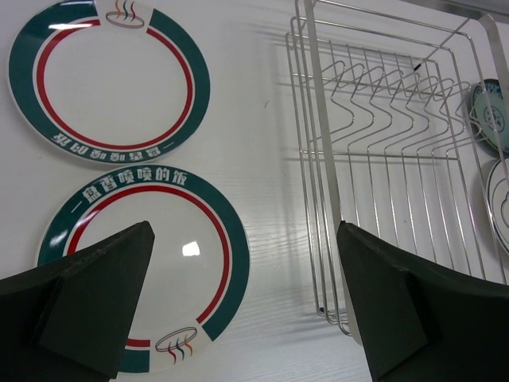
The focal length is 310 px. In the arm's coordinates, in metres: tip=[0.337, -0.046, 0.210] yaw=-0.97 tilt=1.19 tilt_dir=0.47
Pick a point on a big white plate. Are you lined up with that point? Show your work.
Big white plate: pixel (195, 284)
Where the gripper would land if it went straight down: (190, 262)
Offset right in the picture ≈ 0.007 m
Offset up in the picture ≈ -0.023 m
Picture right, in the arm's axes = (cos(yaw), sin(yaw)) = (cos(-0.97), sin(-0.97)) = (0.565, -0.825)
Picture up, in the arm's axes = (-sin(yaw), cos(yaw)) = (0.825, 0.565)
Move = offset right × picture right + offset up × picture up = 0.007 × (0.565, -0.825) + (-0.023) × (0.825, 0.565) = (-0.015, -0.019) m
Target = tip + move = (0.337, -0.046) + (-0.015, -0.019) = (0.322, -0.065) m
Length of the move = √((-0.015)² + (-0.019)²) = 0.024 m
Lined up (within 0.02 m)? 0.024 ≥ 0.02, so no
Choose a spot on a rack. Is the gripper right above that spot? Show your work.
Rack: pixel (394, 157)
Where the gripper would land if it went straight down: (190, 262)
Offset right in the picture ≈ 0.292 m
Offset up in the picture ≈ 0.157 m
Picture right, in the arm's axes = (cos(yaw), sin(yaw)) = (cos(-0.97), sin(-0.97)) = (0.565, -0.825)
Picture up, in the arm's axes = (-sin(yaw), cos(yaw)) = (0.825, 0.565)
Move = offset right × picture right + offset up × picture up = 0.292 × (0.565, -0.825) + 0.157 × (0.825, 0.565) = (0.295, -0.152) m
Target = tip + move = (0.337, -0.046) + (0.295, -0.152) = (0.632, -0.198) m
Length of the move = √(0.295² + (-0.152)²) = 0.332 m
Lined up (within 0.02 m)? 0.332 ≥ 0.02, so no
